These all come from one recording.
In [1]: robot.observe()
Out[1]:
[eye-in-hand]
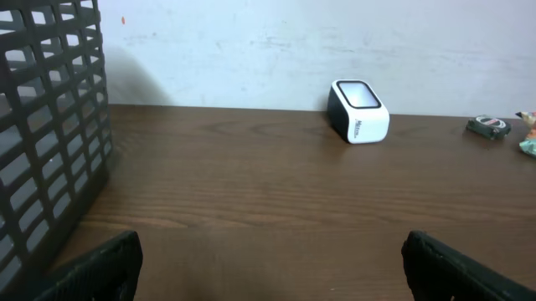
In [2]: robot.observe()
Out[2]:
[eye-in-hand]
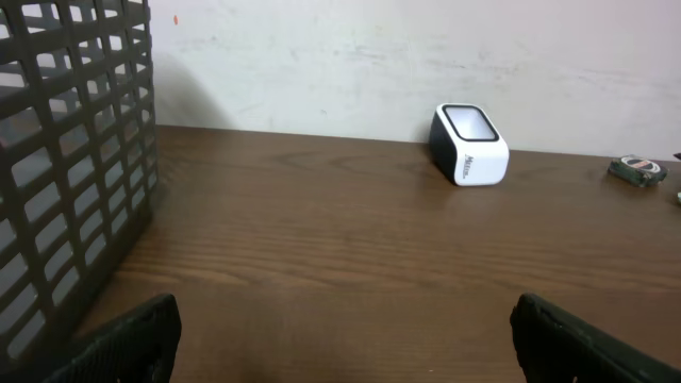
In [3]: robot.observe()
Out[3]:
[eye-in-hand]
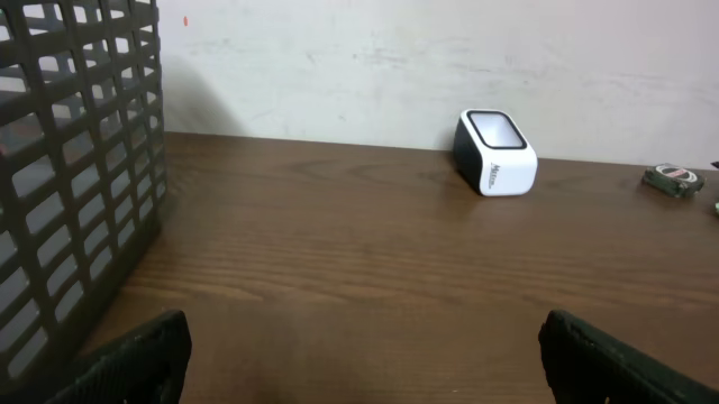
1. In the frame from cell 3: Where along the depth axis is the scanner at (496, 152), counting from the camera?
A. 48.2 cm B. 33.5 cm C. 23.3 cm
A. 48.2 cm
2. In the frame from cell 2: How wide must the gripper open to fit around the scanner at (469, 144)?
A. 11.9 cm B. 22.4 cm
A. 11.9 cm
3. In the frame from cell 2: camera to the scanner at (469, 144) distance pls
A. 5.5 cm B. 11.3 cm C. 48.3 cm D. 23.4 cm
C. 48.3 cm
